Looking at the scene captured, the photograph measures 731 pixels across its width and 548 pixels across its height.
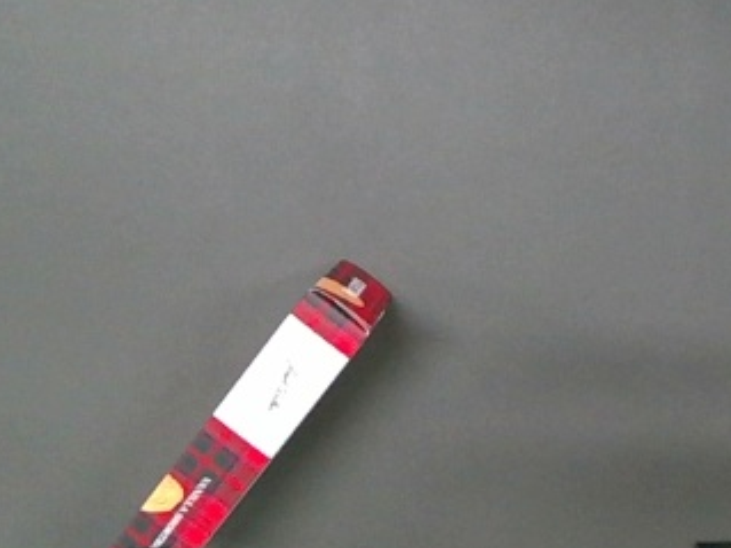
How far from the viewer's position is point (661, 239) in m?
0.53

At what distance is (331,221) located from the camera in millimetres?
558

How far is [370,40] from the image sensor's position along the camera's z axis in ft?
1.77

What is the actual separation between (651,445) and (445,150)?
9.05 inches

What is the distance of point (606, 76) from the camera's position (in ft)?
1.71

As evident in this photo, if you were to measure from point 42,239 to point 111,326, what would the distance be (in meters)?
0.07

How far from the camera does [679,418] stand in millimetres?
547

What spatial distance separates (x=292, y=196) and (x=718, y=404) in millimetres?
299

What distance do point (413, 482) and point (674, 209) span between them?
0.24 m

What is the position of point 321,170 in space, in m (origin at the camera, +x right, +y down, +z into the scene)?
(-0.025, -0.063, 0.554)

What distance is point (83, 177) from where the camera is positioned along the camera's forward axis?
0.57 m

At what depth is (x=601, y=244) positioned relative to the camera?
0.54 metres

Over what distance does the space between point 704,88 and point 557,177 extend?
0.10 meters

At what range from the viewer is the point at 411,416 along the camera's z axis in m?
0.57

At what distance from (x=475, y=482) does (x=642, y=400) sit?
0.394 ft

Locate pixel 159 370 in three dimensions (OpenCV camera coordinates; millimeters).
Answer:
(-128, 61, 588)

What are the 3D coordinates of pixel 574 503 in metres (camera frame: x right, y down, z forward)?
(0.136, 0.149, 0.566)

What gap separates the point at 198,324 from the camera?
579mm
